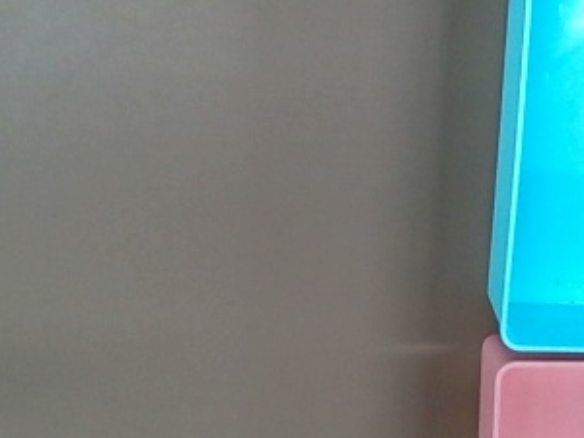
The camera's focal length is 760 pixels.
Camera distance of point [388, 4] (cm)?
About 60.3 centimetres
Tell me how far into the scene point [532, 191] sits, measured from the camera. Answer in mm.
About 619 millimetres
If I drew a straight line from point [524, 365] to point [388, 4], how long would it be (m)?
About 0.301 metres
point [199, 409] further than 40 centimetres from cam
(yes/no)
Yes
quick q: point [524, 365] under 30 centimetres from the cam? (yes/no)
No
